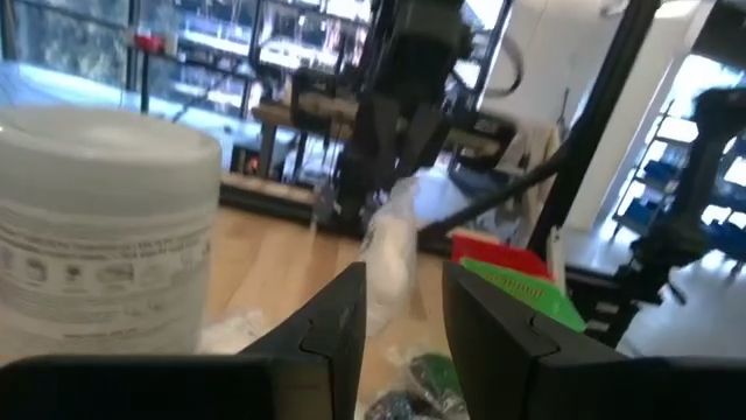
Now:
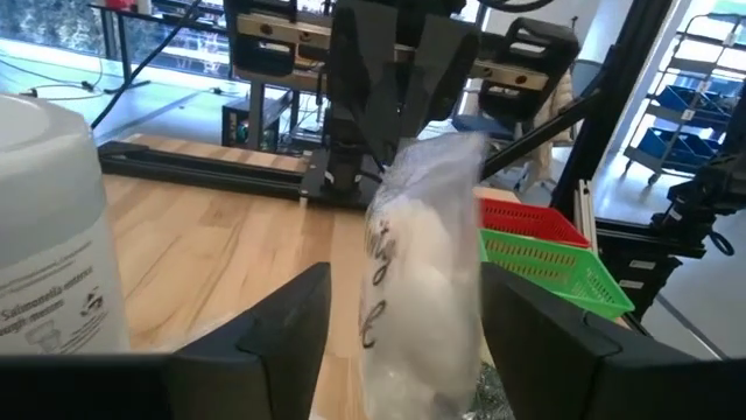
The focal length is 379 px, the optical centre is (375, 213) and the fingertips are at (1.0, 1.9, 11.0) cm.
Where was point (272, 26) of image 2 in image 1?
[319, 105]
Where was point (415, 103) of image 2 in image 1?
[407, 158]
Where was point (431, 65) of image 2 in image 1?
[418, 138]
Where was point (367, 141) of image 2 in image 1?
[373, 180]
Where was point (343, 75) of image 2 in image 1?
[362, 138]
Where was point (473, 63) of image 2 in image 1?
[447, 136]
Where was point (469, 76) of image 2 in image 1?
[444, 144]
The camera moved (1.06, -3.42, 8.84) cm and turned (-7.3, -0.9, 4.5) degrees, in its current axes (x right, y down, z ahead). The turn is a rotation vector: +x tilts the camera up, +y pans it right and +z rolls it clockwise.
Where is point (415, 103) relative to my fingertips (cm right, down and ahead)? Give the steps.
Same point in image 1: (407, 158)
Lens distortion: small
With the camera's turn undone = (407, 158) rotated by (7.3, 0.9, -4.5) degrees = (407, 105)
Shift in x = 407 - 415 = -8 px, too small to triangulate
Depth ≈ 17.3 cm
Right of the camera = (x - centre x) · depth / focal length = (415 - 375) · 17.3 / 379 = 1.8 cm
Down from the camera = (y - centre y) · depth / focal length = (103 - 213) · 17.3 / 379 = -5.0 cm
Offset = (right, down, depth) - fingertips = (1.8, -5.0, 17.3) - (1.0, 1.9, 11.0) = (0.8, -6.9, 6.3) cm
Between the fingers? no
